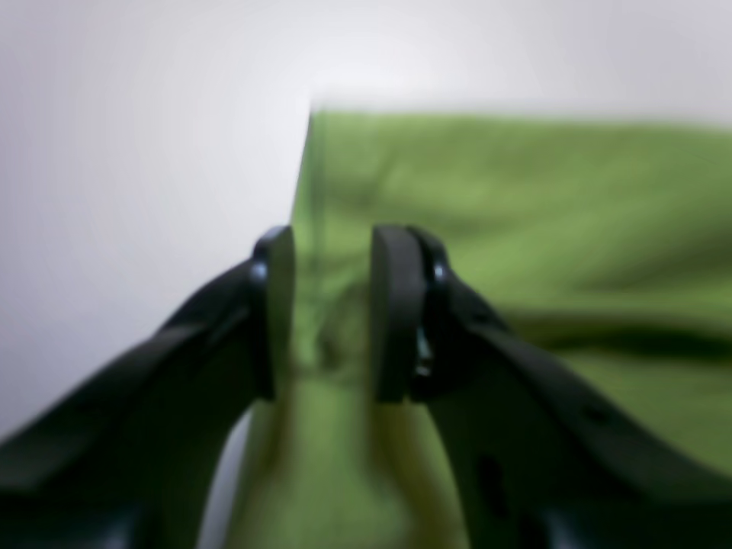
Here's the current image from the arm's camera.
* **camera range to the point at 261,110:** 0.173 m.
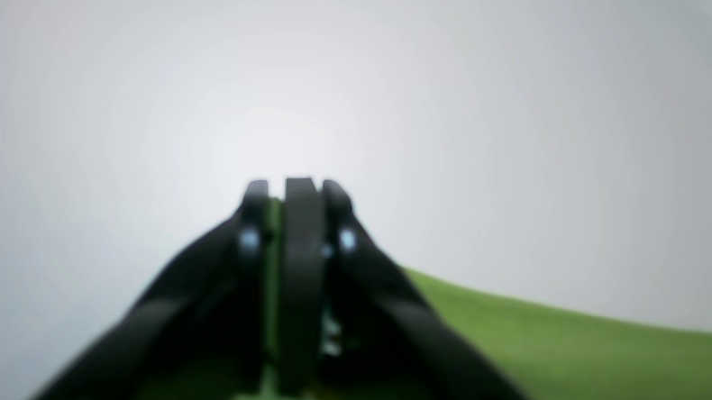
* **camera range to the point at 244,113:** 0.145 m.
